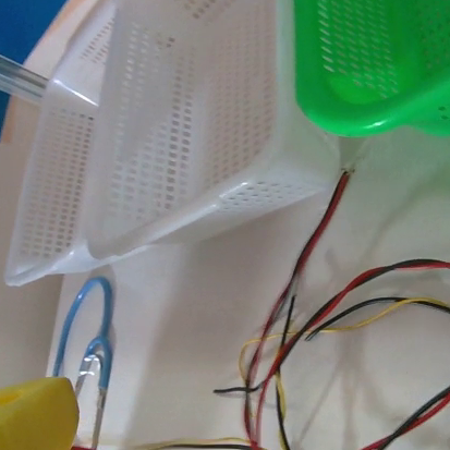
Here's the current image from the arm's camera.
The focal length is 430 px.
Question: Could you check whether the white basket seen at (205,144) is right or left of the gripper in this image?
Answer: left

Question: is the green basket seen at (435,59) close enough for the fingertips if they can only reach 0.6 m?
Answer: yes

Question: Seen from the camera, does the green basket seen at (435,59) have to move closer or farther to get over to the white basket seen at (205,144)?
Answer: farther

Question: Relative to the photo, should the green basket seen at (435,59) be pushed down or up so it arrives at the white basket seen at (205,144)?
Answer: down

